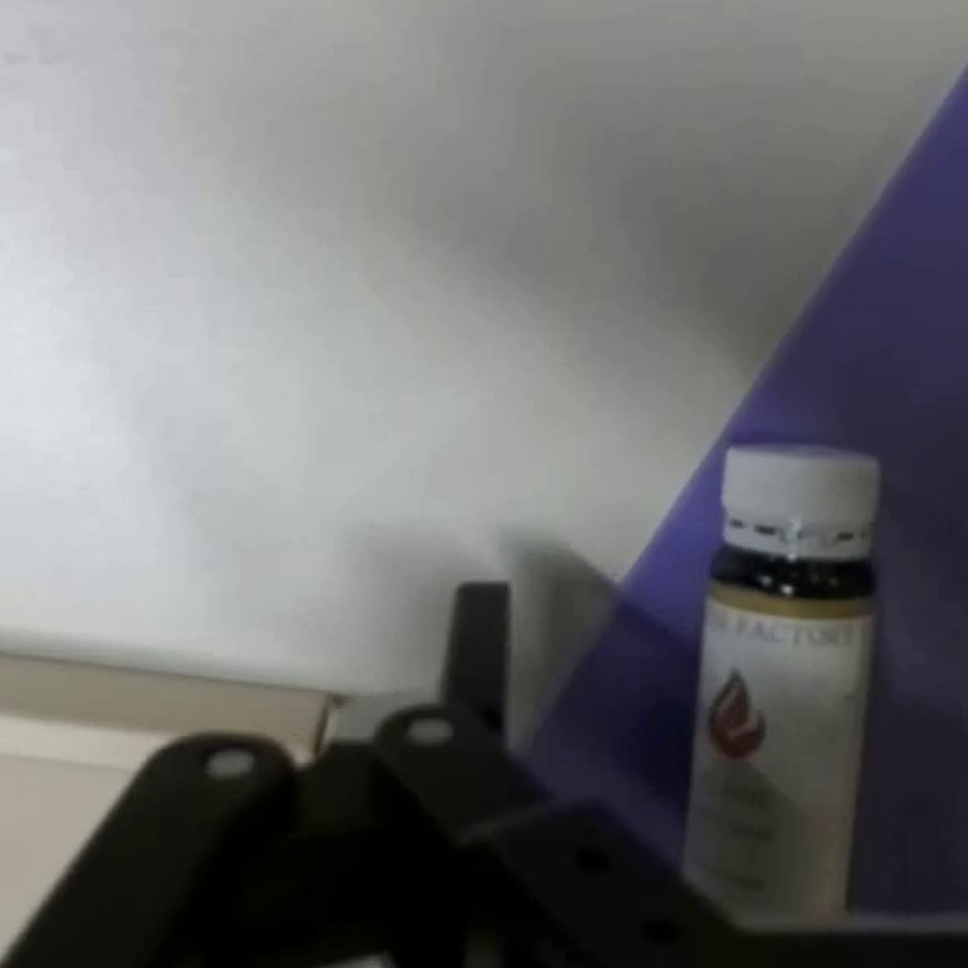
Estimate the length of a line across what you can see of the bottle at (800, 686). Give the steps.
Physical span ≈ 2.3 cm
Opposite edges: (699, 677), (867, 692)
Span in the image = √((867 - 699)² + (692 - 677)²) = 169 px
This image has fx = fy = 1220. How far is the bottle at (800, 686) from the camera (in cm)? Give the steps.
Distance from the camera = focal length × physical span / span in the image = 1220 × 2.3 / 169 = 16.6 cm
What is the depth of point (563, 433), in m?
0.186
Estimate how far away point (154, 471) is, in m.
0.182
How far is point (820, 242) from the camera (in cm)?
18.4
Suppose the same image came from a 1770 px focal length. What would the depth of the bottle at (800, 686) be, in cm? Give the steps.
Distance from the camera = focal length × physical span / span in the image = 1770 × 2.3 / 169 = 24.1 cm
